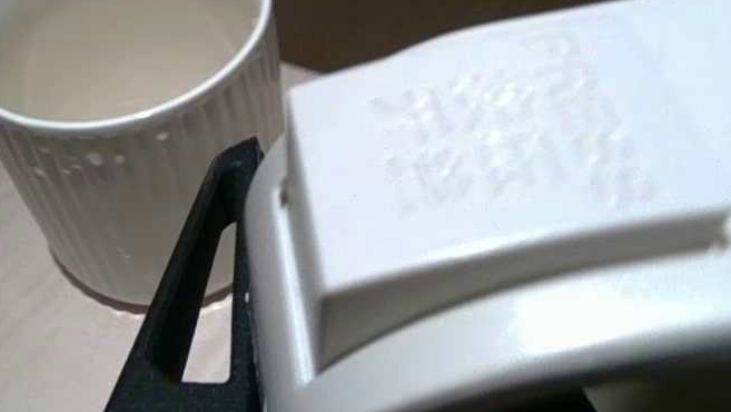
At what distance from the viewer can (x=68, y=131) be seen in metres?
0.183

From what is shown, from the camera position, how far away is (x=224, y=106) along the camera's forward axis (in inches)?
7.93

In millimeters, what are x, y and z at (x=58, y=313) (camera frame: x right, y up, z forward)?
(-118, -41, 265)

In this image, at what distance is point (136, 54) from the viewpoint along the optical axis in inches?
10.27

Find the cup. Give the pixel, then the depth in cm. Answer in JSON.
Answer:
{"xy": [114, 84], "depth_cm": 26.1}

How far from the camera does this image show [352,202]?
0.232 feet

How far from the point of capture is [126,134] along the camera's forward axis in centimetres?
18.6

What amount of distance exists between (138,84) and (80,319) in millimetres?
92

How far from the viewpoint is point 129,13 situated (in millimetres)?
254

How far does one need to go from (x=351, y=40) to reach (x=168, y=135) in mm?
187

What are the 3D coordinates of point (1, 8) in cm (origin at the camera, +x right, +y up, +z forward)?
(-12.0, 6.6, 22.3)

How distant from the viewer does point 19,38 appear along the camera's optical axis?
0.233m

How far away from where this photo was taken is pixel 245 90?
0.207 m
